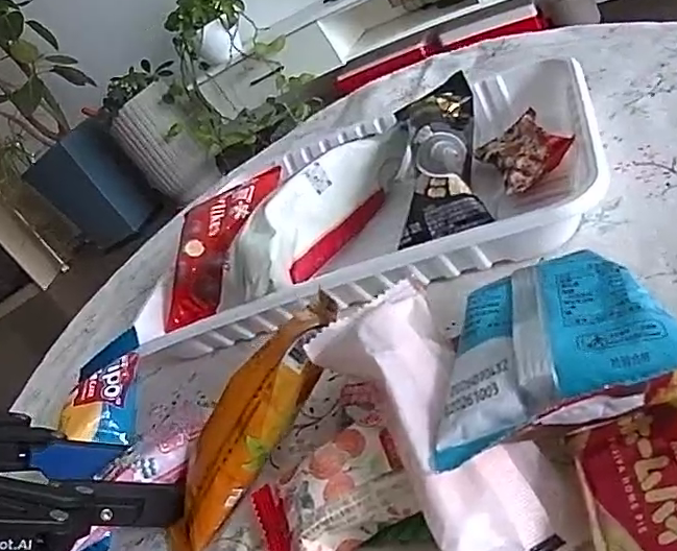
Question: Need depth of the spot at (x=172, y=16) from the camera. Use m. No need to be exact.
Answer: That's 2.13 m.

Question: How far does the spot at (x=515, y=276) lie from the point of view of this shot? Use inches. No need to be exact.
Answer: The spot at (x=515, y=276) sits about 8 in away.

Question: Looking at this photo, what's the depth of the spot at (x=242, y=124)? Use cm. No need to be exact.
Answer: It's 226 cm away.

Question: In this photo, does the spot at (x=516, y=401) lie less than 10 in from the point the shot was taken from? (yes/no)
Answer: Yes.

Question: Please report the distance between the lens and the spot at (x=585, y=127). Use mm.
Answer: About 281 mm.

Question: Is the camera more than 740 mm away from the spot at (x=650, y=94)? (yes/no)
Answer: No.

